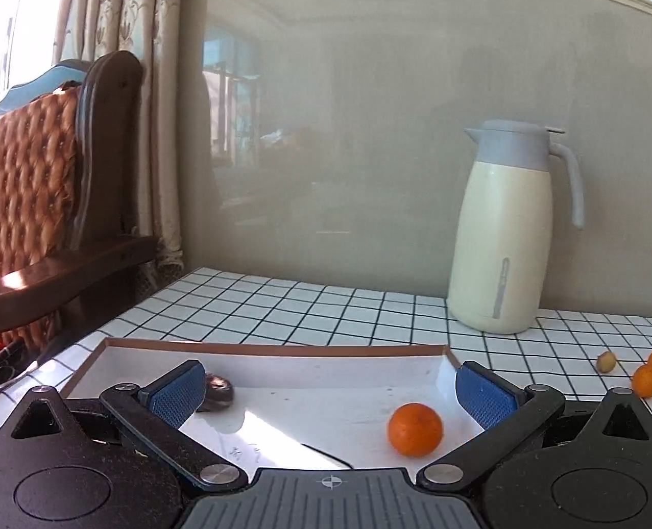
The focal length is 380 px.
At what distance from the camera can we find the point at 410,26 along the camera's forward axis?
500 mm

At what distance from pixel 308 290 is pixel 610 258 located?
506 millimetres

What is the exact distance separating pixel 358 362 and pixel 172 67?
589mm

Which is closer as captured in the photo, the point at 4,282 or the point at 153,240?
the point at 4,282

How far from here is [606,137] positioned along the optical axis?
45.9cm

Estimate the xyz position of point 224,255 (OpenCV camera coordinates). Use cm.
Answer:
(-18.7, -1.6, 68.8)

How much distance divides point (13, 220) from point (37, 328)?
0.693ft

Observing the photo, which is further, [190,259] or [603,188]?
[190,259]

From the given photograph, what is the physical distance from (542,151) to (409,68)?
24.4 centimetres

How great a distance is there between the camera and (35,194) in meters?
0.511

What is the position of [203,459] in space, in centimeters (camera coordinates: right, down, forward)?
(-2.4, 3.7, 6.4)

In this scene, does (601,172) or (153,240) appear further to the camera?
(153,240)

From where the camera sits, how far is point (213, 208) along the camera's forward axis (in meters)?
0.670

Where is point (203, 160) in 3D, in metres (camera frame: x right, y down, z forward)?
(-0.222, -0.188, 0.650)

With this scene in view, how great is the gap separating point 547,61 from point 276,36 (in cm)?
44.0

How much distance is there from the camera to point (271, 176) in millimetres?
626

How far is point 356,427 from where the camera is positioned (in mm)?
294

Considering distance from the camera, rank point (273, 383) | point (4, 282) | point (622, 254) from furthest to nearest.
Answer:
point (622, 254), point (4, 282), point (273, 383)

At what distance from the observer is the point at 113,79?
50.6 centimetres

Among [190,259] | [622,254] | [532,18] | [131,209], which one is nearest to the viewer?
[532,18]

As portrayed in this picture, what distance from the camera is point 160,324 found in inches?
17.78

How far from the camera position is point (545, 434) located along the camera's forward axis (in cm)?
7.6

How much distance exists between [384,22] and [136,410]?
61.2 centimetres
